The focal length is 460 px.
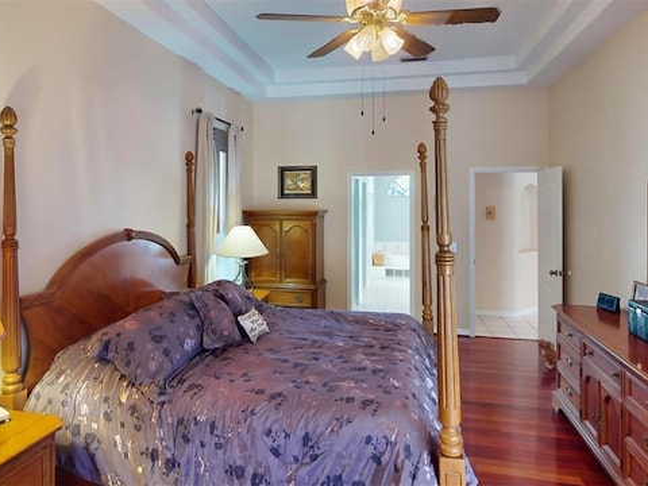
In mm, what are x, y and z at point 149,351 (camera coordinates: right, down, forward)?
(-821, 510, 2146)

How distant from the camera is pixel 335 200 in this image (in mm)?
5539

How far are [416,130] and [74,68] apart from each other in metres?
3.71

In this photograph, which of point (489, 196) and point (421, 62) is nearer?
point (421, 62)

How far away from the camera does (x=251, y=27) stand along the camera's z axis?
3.82 meters

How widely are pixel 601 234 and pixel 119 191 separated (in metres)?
3.78

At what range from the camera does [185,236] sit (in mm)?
3861

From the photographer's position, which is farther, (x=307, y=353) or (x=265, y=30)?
(x=265, y=30)

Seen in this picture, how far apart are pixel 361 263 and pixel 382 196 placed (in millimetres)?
3861

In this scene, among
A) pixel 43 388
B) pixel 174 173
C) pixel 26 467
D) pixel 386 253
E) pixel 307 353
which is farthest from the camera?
pixel 386 253

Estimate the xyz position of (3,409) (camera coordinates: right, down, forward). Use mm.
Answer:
(-1346, 700, 1919)

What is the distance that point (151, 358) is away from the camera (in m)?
2.13

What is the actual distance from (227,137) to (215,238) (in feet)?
3.56

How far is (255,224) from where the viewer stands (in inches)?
198

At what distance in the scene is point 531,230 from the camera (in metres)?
7.12

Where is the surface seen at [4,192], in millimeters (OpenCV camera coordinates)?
(-1454, -230, 2082)

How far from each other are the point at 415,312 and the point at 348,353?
316 centimetres

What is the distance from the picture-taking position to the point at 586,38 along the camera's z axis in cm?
358

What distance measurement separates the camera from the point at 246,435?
1871mm

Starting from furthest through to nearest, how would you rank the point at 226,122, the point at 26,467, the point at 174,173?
the point at 226,122 > the point at 174,173 > the point at 26,467

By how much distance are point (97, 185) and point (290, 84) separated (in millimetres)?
2974

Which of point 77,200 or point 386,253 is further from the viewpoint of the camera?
point 386,253

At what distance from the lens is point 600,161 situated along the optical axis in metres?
3.84
